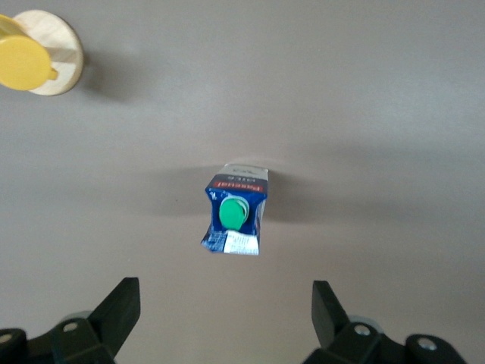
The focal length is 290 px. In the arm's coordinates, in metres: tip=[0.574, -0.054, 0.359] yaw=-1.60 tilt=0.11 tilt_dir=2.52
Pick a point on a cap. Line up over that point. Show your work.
Cap: pixel (235, 208)
Where the gripper would land: (243, 218)
Gap right in the image ≈ -0.009 m
Gap up in the image ≈ 0.010 m
Image right, in the arm's axes = (cos(yaw), sin(yaw)) = (cos(-1.60), sin(-1.60)) = (-0.029, -1.000)
Image up, in the arm's axes = (-sin(yaw), cos(yaw)) = (1.000, -0.029)
Move = gap right × image right + gap up × image up = -0.009 × (-0.029, -1.000) + 0.010 × (1.000, -0.029) = (0.010, 0.009) m
New position = tip + move = (0.574, -0.054) + (0.010, 0.009) = (0.584, -0.045) m
Distance to move = √(0.010² + 0.009²) = 0.013 m
Lined up already (within 0.02 m)? 0.013 < 0.02, so yes
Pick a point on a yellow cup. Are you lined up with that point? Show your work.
Yellow cup: pixel (26, 68)
Where the gripper would land: (243, 218)
Gap right in the image ≈ -0.273 m
Gap up in the image ≈ 0.173 m
Image right, in the arm's axes = (cos(yaw), sin(yaw)) = (cos(-1.60), sin(-1.60)) = (-0.029, -1.000)
Image up, in the arm's axes = (-sin(yaw), cos(yaw)) = (1.000, -0.029)
Move = gap right × image right + gap up × image up = -0.273 × (-0.029, -1.000) + 0.173 × (1.000, -0.029) = (0.181, 0.268) m
New position = tip + move = (0.574, -0.054) + (0.181, 0.268) = (0.755, 0.214) m
Distance to move = √(0.181² + 0.268²) = 0.323 m
Lined up (within 0.02 m)? 0.323 ≥ 0.02, so no
